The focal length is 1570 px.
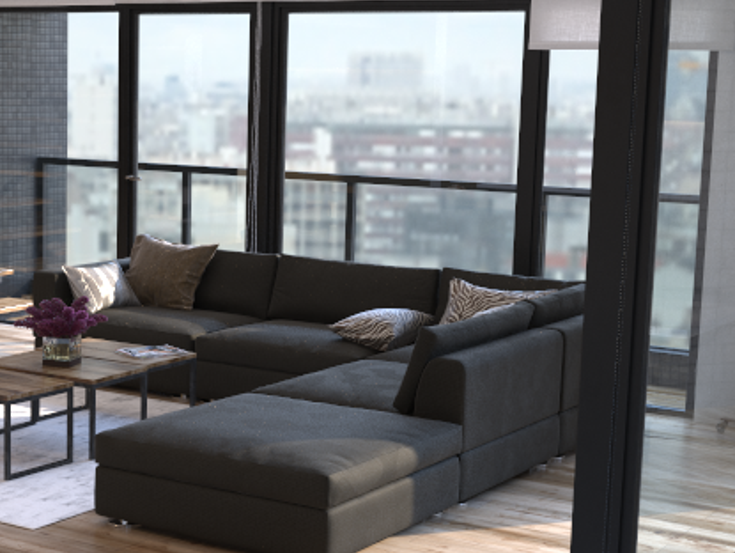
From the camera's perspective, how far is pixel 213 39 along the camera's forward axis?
9.16m

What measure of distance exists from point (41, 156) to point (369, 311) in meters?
3.10

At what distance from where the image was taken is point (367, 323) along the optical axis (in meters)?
7.57

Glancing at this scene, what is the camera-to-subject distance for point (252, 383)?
301 inches

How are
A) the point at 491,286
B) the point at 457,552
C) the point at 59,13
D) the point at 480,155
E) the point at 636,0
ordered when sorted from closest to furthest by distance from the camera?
the point at 636,0 < the point at 457,552 < the point at 491,286 < the point at 480,155 < the point at 59,13

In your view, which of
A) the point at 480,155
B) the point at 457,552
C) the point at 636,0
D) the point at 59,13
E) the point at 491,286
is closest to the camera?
the point at 636,0

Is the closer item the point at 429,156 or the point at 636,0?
the point at 636,0

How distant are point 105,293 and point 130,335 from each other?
0.41m

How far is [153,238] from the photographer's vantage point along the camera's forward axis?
28.7ft

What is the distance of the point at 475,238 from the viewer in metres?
8.46

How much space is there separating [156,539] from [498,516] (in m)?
1.34

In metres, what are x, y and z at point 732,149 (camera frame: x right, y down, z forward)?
(0.91, -0.32, 4.09)

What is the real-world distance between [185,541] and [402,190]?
11.6 feet

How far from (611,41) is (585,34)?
386 centimetres

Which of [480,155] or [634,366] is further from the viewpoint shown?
[480,155]

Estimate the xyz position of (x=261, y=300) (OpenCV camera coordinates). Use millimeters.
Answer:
(-573, 129, 8441)

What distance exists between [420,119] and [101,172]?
2214 millimetres

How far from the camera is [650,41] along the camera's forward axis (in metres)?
4.15

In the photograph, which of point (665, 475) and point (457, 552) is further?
point (457, 552)

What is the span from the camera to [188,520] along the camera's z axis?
17.9ft

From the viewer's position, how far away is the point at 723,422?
416 cm

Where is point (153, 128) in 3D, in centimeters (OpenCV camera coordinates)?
(-129, -89, 943)

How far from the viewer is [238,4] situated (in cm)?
902
